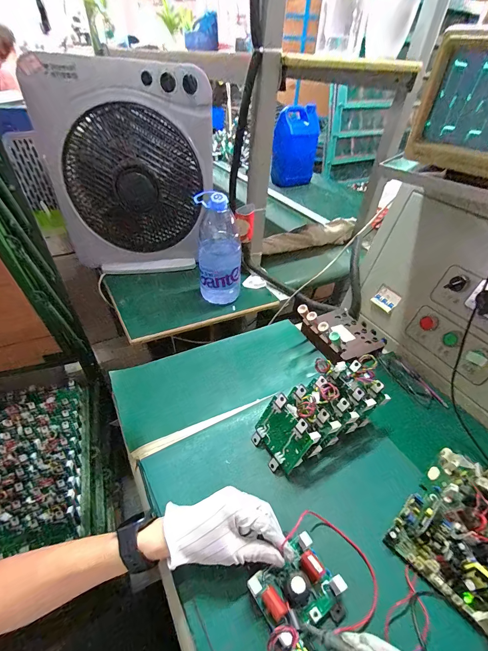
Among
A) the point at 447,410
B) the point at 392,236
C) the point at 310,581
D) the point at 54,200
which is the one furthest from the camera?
the point at 54,200

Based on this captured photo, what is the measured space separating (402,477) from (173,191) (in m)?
0.83

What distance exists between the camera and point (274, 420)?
430 mm

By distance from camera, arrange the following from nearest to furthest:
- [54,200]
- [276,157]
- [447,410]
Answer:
[447,410] → [54,200] → [276,157]

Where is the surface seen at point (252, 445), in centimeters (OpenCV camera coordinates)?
(1.4, 19.1, 44.2)

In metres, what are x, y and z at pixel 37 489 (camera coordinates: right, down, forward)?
(-0.472, 0.379, 0.633)

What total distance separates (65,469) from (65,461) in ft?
0.07

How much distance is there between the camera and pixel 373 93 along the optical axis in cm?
168.6

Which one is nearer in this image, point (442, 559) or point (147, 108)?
point (442, 559)

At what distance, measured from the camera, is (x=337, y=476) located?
0.41 m

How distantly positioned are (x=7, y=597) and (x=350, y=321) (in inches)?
27.35

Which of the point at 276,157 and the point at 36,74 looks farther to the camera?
the point at 276,157

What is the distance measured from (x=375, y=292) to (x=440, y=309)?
13.9 centimetres

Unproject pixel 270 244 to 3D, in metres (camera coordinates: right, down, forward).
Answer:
(0.089, -0.255, 1.020)

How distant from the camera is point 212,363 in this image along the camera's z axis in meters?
0.59

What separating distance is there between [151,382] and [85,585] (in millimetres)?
313

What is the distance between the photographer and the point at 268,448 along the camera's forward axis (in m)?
0.43

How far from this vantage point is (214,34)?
1627 millimetres

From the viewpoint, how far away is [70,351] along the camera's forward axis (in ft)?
2.89

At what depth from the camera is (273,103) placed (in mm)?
725

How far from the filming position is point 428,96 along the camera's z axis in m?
0.42

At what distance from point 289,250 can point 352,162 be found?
134.5 centimetres

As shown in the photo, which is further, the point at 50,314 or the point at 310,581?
the point at 50,314
